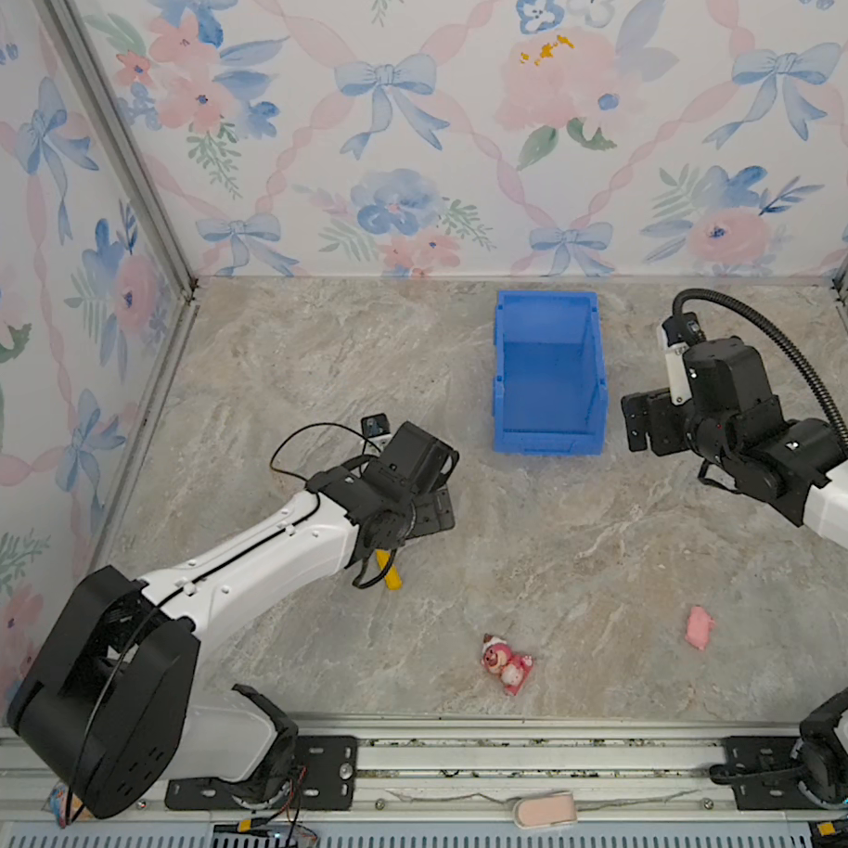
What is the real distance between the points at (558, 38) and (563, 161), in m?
0.19
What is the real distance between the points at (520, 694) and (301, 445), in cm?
45.8
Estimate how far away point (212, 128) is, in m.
1.03
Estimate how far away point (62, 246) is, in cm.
91.2
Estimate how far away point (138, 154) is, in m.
1.05
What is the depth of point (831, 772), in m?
0.66
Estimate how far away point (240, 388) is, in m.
1.08
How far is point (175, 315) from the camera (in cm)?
123.8
